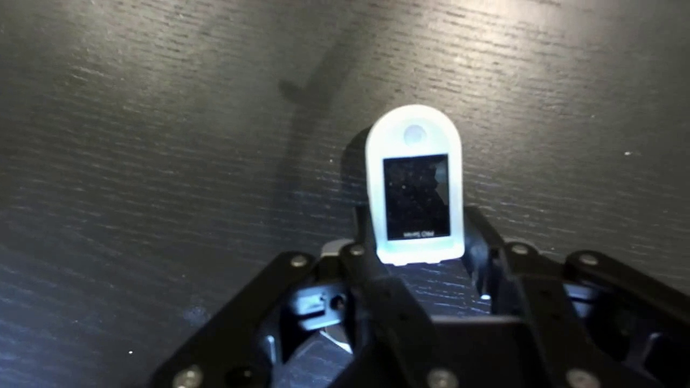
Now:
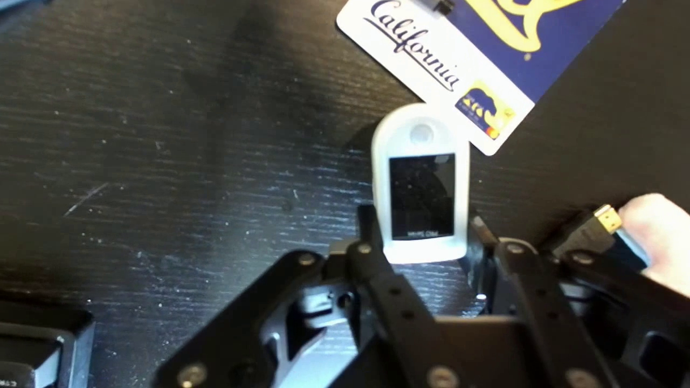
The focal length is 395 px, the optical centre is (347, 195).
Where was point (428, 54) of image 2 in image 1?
out of view
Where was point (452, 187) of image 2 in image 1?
moved
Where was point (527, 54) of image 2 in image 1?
out of view
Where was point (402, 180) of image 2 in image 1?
moved
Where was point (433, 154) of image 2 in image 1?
moved
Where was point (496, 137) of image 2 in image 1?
out of view
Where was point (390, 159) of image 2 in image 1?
moved
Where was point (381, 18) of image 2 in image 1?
out of view
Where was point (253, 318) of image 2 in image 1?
on the gripper
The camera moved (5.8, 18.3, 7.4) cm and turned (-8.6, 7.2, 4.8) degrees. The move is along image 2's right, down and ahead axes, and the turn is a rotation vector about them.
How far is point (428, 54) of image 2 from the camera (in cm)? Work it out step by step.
In image 1: out of view, so can't triangulate
Estimated depth ≈ 16.6 cm
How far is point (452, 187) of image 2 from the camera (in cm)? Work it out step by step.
In image 1: it moved, so can't triangulate
Estimated depth ≈ 15.3 cm
